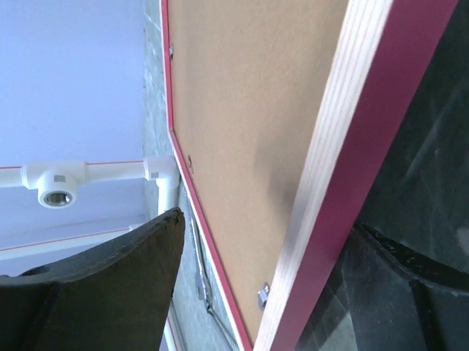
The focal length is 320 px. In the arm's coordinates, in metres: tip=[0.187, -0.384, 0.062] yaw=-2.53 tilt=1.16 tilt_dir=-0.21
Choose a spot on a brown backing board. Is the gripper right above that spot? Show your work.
Brown backing board: pixel (255, 47)
Where the gripper would land: (340, 202)
Offset right in the image ≈ -0.041 m
Offset up in the image ≈ 0.086 m
Image right, in the arm's axes = (cos(yaw), sin(yaw)) = (cos(-2.53), sin(-2.53)) = (-0.819, -0.574)
Image up, in the arm's axes = (-sin(yaw), cos(yaw)) = (0.574, -0.819)
Move = offset right · image right + offset up · image up = -0.041 · (-0.819, -0.574) + 0.086 · (0.574, -0.819) = (0.083, -0.047) m
New position = tip + move = (0.187, -0.384) + (0.083, -0.047) = (0.270, -0.431) m
Distance to move = √(0.083² + (-0.047)²) = 0.095 m
Lined up (within 0.02 m)? 0.095 ≥ 0.02, so no
